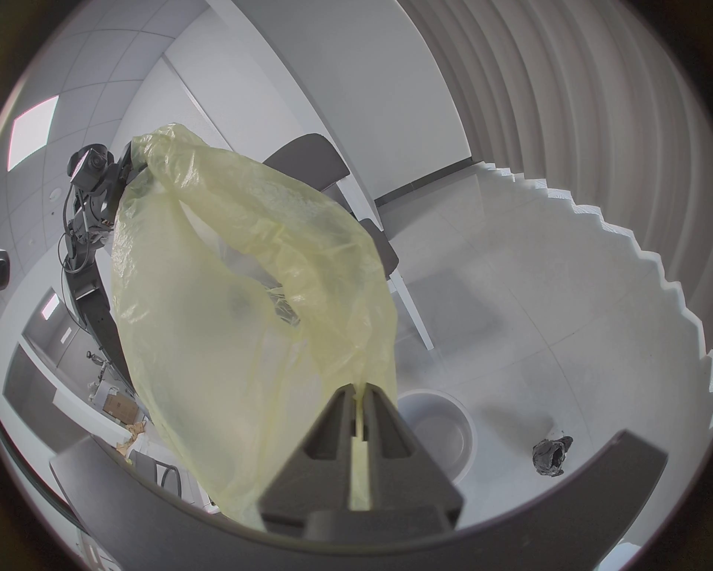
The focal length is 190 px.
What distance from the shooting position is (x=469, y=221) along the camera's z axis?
1.072m

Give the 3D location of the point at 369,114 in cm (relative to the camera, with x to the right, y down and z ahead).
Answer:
(11.5, -150.9, 135.0)

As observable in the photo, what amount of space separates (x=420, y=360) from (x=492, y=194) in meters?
1.280

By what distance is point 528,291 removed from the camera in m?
0.608

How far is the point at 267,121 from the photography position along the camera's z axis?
1303 mm

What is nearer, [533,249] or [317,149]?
[317,149]

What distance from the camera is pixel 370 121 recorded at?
4.555 ft

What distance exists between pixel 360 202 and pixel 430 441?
1.266 m

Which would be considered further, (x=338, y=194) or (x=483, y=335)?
(x=338, y=194)

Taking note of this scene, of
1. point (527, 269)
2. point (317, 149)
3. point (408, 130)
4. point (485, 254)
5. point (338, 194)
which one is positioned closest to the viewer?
point (317, 149)

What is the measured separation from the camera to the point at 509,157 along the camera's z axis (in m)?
1.053

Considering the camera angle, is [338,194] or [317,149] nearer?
[317,149]

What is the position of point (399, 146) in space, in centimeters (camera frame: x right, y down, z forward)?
(40.2, -129.9, 153.5)

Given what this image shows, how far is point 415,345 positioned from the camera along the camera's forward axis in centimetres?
73.7

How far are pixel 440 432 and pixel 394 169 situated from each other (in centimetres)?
198.8

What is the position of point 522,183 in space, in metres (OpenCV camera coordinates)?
(1.231, -0.760, 1.045)

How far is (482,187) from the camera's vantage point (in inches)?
49.54

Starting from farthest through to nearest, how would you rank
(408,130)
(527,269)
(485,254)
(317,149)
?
(408,130) → (485,254) → (527,269) → (317,149)

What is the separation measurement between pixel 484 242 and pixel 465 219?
291 mm

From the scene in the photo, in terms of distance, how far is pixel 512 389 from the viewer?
0.444m

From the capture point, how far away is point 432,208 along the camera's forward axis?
1.405 metres

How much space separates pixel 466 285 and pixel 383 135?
5.055ft

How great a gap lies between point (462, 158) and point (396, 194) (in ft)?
2.580
